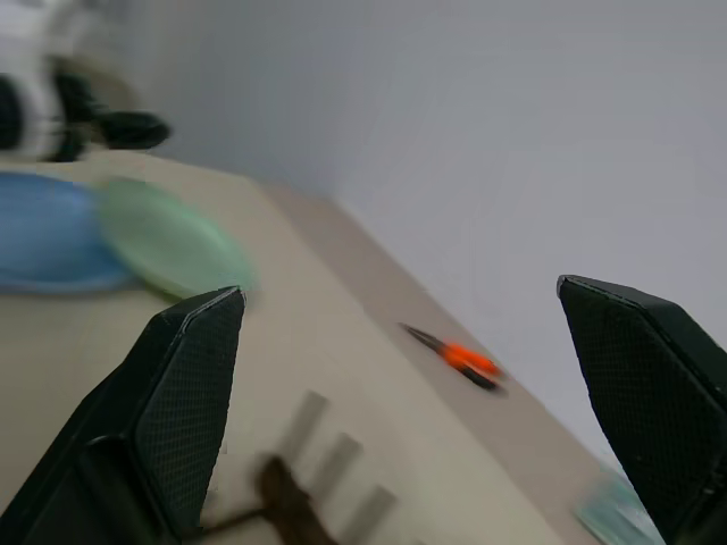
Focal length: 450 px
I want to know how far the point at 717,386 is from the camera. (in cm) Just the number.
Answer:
6.0
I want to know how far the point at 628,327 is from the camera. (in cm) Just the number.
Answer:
7.6
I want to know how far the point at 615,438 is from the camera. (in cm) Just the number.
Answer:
8.1
